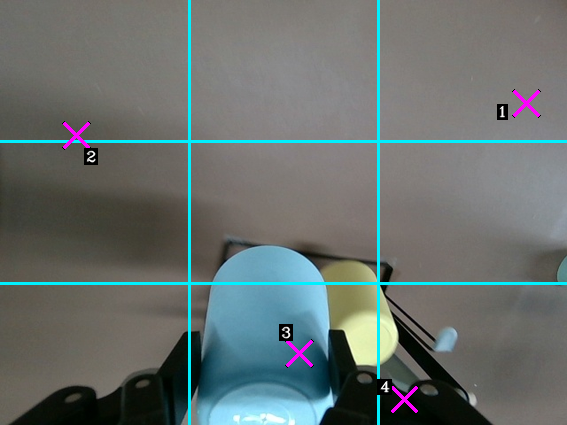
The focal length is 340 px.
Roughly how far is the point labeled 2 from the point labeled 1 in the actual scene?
roughly 553 millimetres
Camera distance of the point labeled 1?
roughly 466 millimetres
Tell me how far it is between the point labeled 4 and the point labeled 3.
roughly 47 millimetres
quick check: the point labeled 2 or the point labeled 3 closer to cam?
the point labeled 3
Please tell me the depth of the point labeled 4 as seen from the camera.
roughly 109 millimetres
